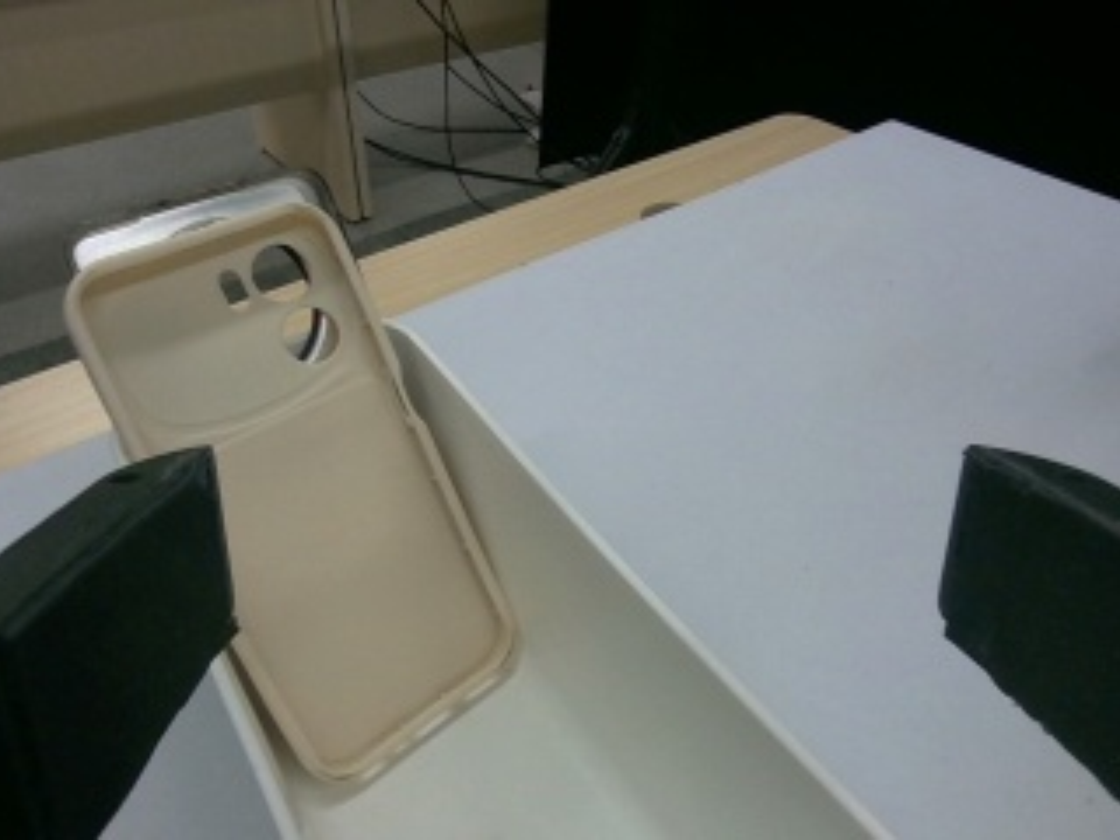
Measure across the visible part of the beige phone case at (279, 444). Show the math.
Physical size ~ 17.2 cm
Edge pixels: (182, 235), (417, 740)
Apparent size = sqrt((417 - 182)**2 + (740 - 235)**2) = 557 px
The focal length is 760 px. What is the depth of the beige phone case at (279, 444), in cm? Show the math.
Distance = focal length * physical size / apparent size = 760 * 17.2 / 557 = 23.5 cm
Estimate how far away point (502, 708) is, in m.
0.258
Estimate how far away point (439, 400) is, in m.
0.248
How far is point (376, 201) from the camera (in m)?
1.911
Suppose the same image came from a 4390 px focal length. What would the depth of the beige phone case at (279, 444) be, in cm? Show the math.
Distance = focal length * physical size / apparent size = 4390 * 17.2 / 557 = 135.6 cm
